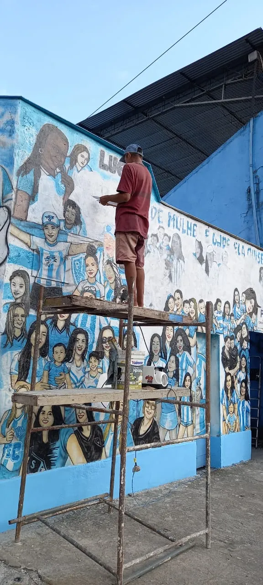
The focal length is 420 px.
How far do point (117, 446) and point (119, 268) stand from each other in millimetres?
2353

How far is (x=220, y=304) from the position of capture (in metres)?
7.95

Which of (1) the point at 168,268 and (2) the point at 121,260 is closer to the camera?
(2) the point at 121,260

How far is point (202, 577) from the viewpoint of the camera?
349cm

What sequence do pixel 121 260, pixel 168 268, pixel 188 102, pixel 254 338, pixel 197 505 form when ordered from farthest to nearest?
pixel 188 102 > pixel 254 338 > pixel 168 268 > pixel 197 505 > pixel 121 260

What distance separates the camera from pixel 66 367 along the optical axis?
498 cm

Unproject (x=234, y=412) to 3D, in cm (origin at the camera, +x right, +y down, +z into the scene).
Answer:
(195, 228, 805)

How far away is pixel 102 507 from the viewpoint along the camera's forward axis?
4977mm

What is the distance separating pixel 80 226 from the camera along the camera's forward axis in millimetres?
5324

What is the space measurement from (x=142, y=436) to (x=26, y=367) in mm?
2341

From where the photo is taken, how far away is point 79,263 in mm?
5277

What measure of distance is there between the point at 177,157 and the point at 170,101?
2.60m

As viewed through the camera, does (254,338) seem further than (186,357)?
Yes

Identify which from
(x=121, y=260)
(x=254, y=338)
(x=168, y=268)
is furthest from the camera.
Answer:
(x=254, y=338)

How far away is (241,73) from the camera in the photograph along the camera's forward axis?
1201 centimetres

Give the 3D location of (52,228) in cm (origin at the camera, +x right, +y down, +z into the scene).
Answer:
(-93, -75, 496)

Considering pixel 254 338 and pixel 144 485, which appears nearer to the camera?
pixel 144 485

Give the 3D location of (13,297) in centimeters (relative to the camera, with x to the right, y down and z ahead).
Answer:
(-125, 6, 447)

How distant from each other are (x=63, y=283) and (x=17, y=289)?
26.7 inches

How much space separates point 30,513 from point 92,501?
0.65m

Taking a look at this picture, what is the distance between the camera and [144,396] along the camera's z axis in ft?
13.3

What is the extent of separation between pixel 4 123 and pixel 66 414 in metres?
3.36

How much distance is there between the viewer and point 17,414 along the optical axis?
4.39 m
